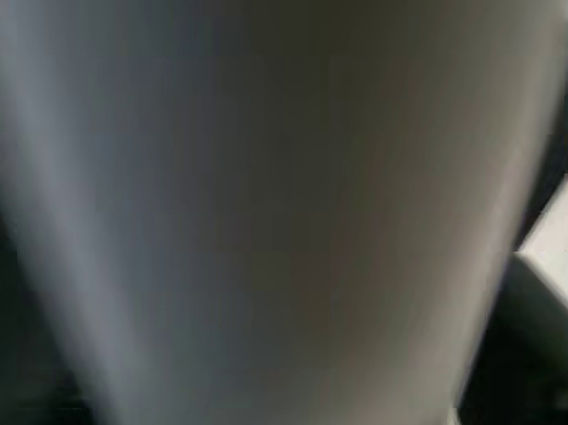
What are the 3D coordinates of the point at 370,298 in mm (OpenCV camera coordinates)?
(14, 14, 81)

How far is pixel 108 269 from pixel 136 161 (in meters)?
0.021

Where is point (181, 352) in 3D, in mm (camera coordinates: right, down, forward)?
(-16, 22, 78)

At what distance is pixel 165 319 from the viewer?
7.3cm

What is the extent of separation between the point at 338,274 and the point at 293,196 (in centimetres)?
1.4

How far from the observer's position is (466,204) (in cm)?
7.5

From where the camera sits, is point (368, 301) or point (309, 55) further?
point (368, 301)

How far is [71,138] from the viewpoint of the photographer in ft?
0.206

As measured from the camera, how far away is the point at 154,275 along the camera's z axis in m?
0.070

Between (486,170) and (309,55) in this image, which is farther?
(486,170)

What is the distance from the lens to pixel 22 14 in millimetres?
54

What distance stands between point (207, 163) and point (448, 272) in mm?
42

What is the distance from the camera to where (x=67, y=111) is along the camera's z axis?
0.201 feet

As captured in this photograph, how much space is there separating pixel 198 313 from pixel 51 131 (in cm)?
3.2

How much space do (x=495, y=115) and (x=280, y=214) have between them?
32mm

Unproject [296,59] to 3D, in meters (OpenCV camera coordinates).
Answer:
(0.001, -0.016, 0.052)

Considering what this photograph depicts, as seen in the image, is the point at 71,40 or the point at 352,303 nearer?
the point at 71,40

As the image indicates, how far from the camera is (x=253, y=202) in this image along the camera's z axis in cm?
7.3

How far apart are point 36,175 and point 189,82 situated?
0.101ft

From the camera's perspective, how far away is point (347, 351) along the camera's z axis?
0.096 m

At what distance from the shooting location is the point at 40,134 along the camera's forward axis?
6.6 cm
